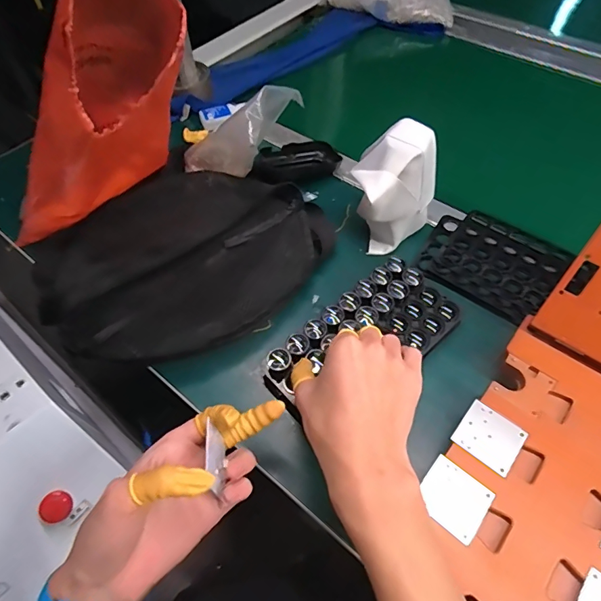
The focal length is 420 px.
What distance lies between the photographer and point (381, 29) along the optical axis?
2.695 feet

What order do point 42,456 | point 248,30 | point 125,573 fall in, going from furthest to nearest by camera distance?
point 248,30 → point 42,456 → point 125,573

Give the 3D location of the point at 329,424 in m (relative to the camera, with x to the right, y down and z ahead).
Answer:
(0.020, 0.084, 0.288)

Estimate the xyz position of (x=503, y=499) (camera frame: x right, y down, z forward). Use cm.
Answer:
(15.6, 15.3, 32.5)

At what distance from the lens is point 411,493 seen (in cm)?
26.5

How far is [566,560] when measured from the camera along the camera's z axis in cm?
30.3

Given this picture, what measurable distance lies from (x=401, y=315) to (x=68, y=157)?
346 mm

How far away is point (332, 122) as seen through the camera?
1201mm

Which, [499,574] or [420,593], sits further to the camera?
[499,574]

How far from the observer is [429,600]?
0.24 meters

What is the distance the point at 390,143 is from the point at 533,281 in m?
0.21

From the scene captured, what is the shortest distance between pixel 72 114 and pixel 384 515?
14.67 inches

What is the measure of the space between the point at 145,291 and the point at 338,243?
0.23 metres

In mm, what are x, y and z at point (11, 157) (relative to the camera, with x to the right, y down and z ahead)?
(-426, -211, 623)

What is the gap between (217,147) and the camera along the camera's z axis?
21.55 inches

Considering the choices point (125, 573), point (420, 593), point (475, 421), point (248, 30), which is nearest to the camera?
point (420, 593)

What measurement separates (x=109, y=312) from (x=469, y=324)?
37.4 cm

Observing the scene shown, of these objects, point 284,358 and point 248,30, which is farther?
point 248,30

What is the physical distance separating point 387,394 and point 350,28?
30.69 inches

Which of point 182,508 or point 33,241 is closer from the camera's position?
point 182,508

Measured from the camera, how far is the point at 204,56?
77.2cm

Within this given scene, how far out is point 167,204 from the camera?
481mm

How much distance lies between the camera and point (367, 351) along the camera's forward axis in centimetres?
31.3
